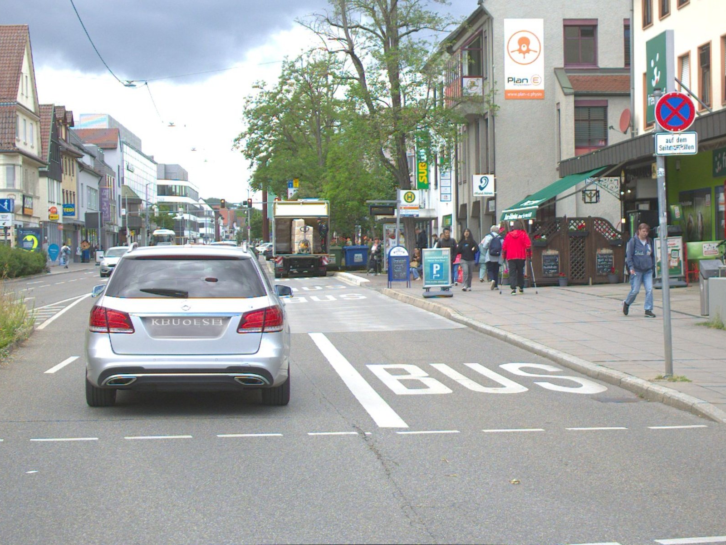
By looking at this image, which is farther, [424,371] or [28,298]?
[28,298]

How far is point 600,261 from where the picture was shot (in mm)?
42646

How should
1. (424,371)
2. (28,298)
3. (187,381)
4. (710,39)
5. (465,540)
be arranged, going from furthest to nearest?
(710,39) → (28,298) → (424,371) → (187,381) → (465,540)

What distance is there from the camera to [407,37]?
195ft

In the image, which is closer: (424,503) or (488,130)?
(424,503)

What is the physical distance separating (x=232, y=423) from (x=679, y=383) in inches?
199

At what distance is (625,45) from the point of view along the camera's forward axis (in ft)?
194

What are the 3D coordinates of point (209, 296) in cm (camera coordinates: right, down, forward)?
(-129, 20, 1309)

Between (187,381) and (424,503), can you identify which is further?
(187,381)

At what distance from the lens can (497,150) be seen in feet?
205

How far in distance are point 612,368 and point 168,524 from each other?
32.4ft

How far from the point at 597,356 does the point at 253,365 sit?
7.10 m

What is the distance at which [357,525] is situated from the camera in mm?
8247

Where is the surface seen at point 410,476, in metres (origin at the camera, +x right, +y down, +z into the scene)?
(0.31, 1.31, 10.07)

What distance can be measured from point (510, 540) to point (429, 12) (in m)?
51.2

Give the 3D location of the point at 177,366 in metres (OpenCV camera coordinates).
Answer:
(-1.53, 0.76, 12.79)

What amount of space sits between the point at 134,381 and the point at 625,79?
156 ft

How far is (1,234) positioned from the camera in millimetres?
74730

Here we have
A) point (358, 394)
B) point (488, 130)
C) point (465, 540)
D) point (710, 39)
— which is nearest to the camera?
point (465, 540)

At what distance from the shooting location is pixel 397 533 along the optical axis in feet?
26.5

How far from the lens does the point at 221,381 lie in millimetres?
12847

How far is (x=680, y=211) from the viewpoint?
40.7m

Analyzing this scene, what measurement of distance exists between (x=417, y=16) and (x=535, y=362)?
1576 inches
